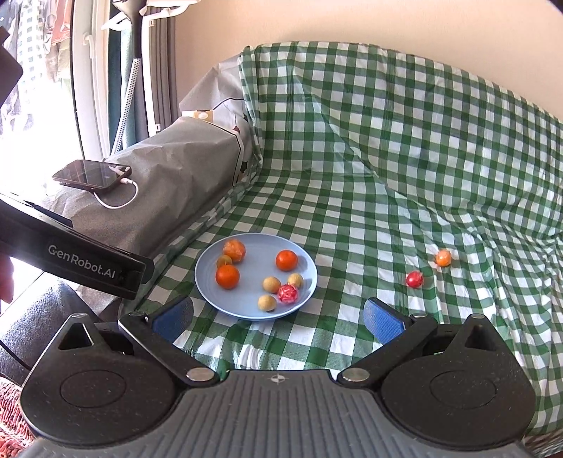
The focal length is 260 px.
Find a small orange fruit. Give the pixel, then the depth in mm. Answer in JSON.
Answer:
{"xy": [443, 258], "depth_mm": 480}

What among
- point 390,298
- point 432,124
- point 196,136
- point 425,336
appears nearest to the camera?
point 425,336

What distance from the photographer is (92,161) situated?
1.265 ft

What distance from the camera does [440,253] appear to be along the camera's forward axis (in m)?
0.492

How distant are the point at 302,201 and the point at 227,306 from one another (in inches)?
14.53

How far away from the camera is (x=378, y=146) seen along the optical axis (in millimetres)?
675

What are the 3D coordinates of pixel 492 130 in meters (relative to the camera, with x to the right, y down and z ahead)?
(0.637, -0.316, 0.548)

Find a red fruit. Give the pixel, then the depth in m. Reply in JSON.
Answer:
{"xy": [414, 278], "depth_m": 0.434}

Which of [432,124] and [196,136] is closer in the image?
[196,136]

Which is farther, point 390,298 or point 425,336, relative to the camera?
point 390,298

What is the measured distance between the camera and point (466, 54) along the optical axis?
56.2cm

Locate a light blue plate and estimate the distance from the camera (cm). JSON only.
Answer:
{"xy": [207, 282], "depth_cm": 40.6}

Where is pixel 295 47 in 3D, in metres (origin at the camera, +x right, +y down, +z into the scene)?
(0.046, -0.574, 0.650)

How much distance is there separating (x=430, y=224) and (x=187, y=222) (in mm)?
565

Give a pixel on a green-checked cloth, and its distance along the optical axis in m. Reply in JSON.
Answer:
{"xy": [404, 169], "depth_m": 0.671}

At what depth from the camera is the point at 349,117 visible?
26.56 inches

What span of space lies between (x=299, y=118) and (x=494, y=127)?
61.3cm

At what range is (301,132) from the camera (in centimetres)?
72.2

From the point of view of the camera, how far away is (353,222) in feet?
1.967

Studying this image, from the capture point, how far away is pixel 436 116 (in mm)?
600

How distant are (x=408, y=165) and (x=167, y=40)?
1069 mm
